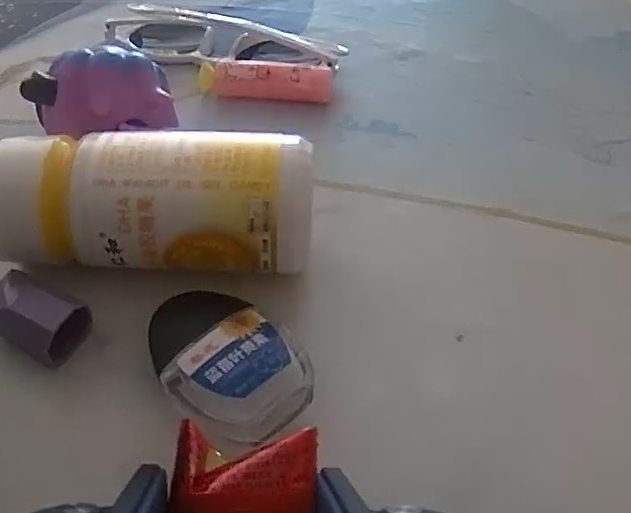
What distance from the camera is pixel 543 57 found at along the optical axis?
341mm

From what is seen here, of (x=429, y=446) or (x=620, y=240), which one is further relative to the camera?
(x=620, y=240)

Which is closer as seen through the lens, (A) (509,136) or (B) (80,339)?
(B) (80,339)

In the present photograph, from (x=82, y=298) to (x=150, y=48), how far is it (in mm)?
165

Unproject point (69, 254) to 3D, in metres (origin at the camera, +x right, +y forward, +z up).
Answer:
(-0.078, 0.200, 0.002)

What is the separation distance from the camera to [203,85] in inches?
11.57

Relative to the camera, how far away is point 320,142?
276 mm

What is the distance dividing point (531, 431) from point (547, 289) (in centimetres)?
5.9

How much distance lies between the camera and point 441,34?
13.71 inches

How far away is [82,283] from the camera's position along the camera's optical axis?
21.6 centimetres

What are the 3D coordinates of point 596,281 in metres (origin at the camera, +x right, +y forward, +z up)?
(0.105, 0.231, -0.007)

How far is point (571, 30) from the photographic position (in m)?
0.37

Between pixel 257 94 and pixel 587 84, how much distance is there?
177 mm

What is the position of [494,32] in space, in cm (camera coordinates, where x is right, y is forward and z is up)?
(10.4, 35.6, 13.0)

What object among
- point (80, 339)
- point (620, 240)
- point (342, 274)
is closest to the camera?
point (80, 339)

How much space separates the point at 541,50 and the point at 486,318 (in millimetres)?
204

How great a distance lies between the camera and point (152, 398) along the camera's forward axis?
0.19 m

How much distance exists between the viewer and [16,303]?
0.19 metres

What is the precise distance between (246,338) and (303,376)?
2.0 centimetres

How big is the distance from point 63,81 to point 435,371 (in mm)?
166

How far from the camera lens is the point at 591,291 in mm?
228

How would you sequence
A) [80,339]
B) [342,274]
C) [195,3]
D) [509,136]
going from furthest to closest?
[195,3]
[509,136]
[342,274]
[80,339]

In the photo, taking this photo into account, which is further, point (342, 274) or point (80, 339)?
point (342, 274)
